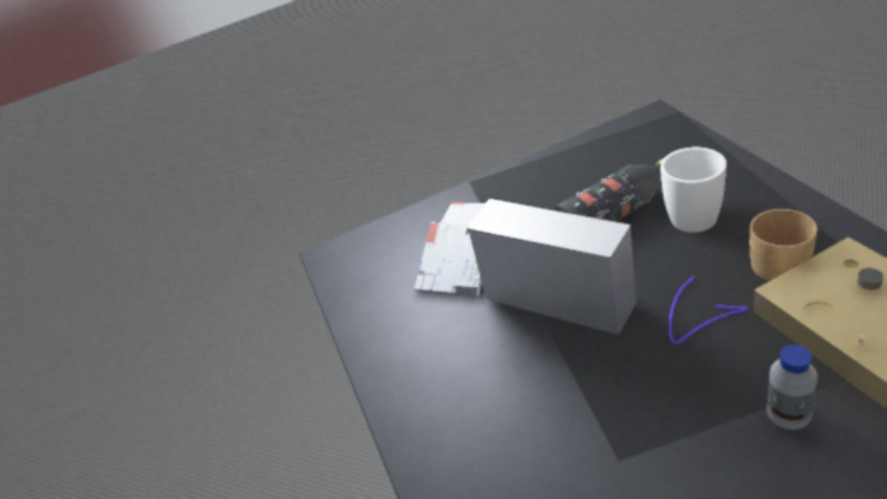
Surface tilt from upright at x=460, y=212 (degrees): 90 deg
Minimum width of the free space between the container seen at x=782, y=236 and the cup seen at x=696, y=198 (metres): 0.074 metres
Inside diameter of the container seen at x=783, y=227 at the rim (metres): 0.078 metres
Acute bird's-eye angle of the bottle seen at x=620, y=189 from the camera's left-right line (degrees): 30 deg
